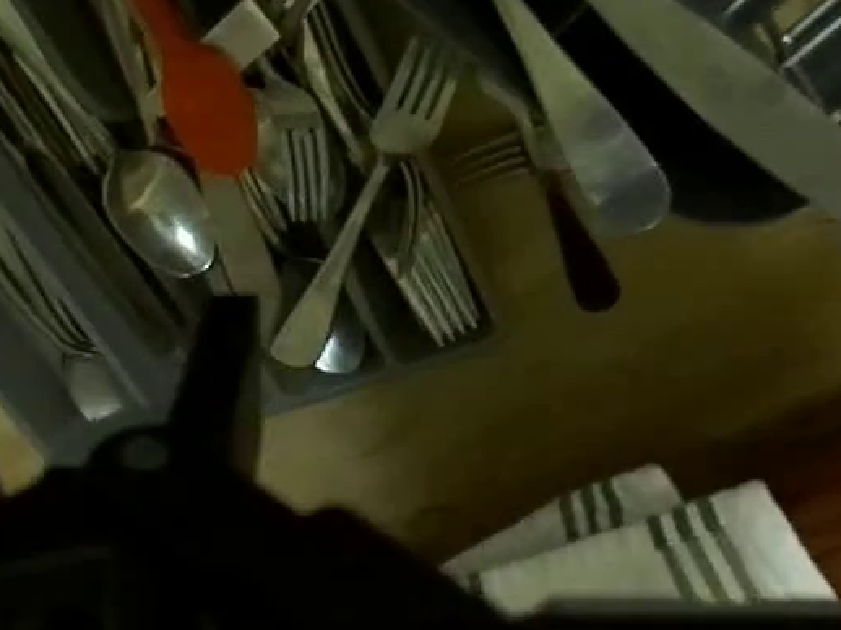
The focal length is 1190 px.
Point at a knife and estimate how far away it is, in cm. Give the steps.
Location: (721, 80)
Endpoints: (722, 134), (773, 70)
Apparent size = √((773 - 722)² + (134 - 70)²) = 82 px
Real size ≈ 2.2 cm
Depth = focal length · real size / apparent size = 1190 · 2.2 / 82 = 31.9 cm
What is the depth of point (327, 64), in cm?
50.9
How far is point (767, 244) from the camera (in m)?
0.593
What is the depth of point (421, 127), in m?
0.498
